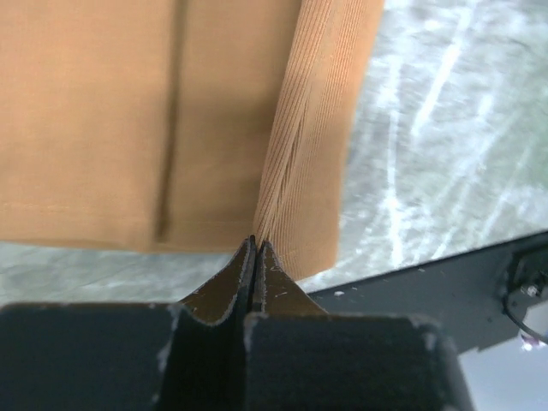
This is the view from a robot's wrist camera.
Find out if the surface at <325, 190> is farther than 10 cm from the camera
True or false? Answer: True.
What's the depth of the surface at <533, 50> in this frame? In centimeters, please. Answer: 24.1
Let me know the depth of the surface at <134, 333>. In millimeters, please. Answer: 32
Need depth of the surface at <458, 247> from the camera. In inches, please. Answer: 11.1
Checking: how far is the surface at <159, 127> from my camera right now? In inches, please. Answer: 6.1
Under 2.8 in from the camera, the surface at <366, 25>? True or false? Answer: False.
